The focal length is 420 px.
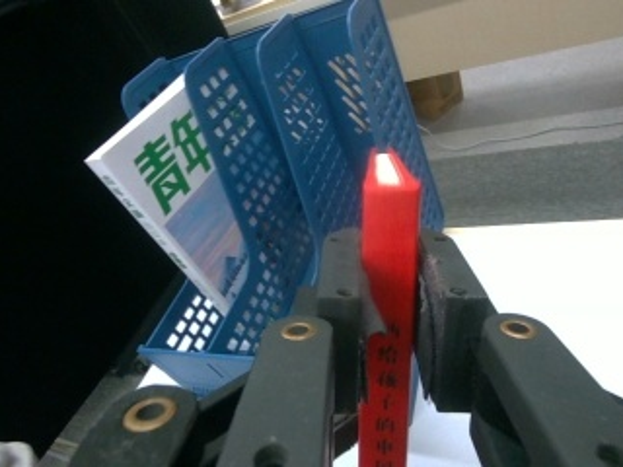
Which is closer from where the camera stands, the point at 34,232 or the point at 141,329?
the point at 34,232

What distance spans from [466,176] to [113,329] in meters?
1.320

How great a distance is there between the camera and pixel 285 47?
377 mm

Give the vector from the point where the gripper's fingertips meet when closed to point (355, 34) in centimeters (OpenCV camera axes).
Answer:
(1.4, -15.4, 19.4)

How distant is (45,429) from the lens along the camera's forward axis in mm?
1208

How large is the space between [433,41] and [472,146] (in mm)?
442

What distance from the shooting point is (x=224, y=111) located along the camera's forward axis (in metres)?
0.426

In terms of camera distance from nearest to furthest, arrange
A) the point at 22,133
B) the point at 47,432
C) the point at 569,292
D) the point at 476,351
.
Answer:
1. the point at 476,351
2. the point at 569,292
3. the point at 22,133
4. the point at 47,432

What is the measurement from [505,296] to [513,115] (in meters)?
1.548

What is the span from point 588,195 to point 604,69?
79.2 centimetres

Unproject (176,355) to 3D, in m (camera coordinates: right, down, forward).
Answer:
(-0.121, 0.110, 0.390)

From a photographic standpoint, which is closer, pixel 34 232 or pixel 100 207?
pixel 34 232

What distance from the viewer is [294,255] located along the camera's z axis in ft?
1.690

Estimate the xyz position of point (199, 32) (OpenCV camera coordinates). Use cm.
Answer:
(-33.6, -61.2, 131.0)

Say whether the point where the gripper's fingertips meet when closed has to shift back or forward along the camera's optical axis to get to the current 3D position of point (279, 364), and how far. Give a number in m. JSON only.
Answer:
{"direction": "back", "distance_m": 0.048}

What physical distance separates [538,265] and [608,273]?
60mm

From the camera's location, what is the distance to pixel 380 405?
9.8 centimetres

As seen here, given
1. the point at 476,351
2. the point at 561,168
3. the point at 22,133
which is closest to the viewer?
the point at 476,351

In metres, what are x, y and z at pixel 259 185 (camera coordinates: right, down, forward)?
(-0.054, -0.052, 0.465)

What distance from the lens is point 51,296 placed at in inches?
47.41

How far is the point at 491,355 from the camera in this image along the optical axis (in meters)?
0.066

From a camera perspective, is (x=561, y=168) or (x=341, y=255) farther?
(x=561, y=168)

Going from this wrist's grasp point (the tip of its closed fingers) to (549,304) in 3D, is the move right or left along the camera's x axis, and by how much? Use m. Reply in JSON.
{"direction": "right", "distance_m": 0.201}

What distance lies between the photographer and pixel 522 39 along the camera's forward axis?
1.328m

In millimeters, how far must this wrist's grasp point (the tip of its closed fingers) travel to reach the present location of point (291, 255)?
398

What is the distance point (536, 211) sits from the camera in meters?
1.283

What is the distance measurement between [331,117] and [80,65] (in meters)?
1.105
